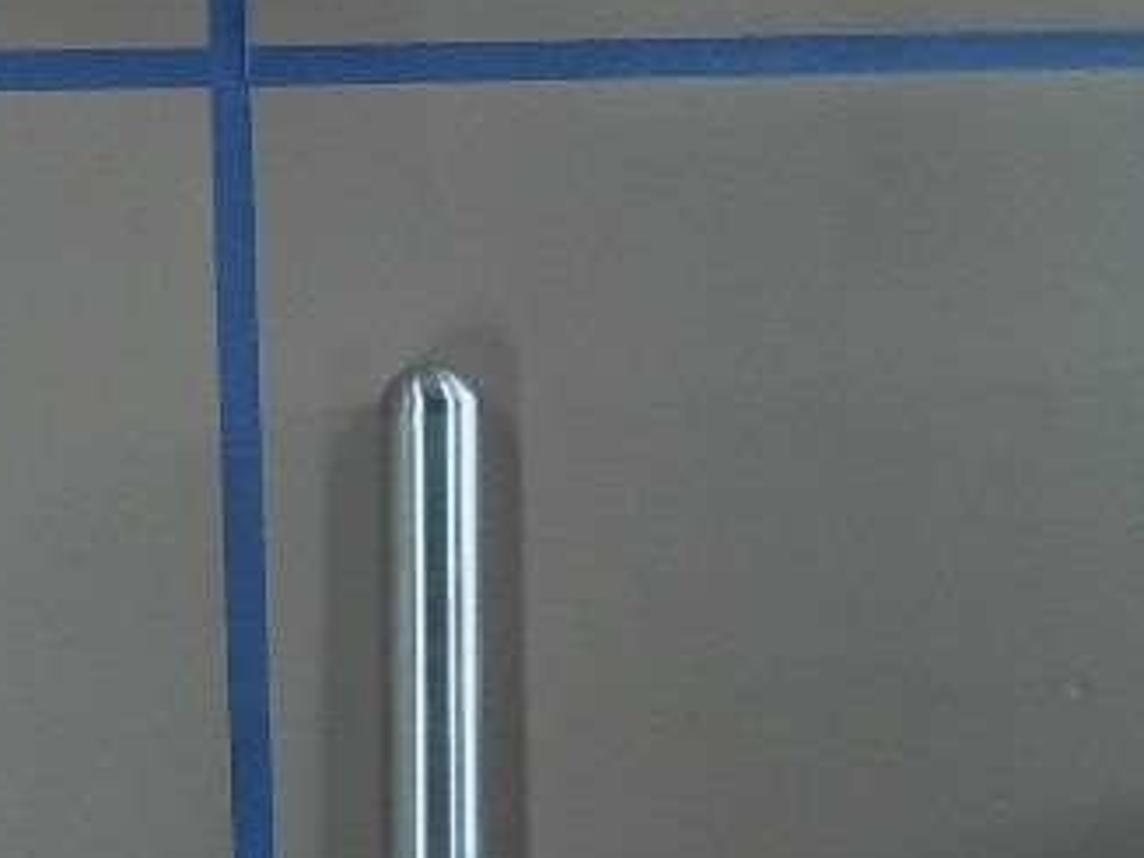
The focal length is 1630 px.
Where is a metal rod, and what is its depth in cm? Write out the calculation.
Location: (432, 407)
Endpoints: (390, 749), (477, 749)
Span in the image = 477 - 390 = 87 px
Real span ≈ 2.0 cm
Distance = focal length × real span / span in the image = 1630 × 2.0 / 87 = 37.5 cm
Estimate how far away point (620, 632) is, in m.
0.394
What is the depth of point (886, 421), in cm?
39.9
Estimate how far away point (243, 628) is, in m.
0.388
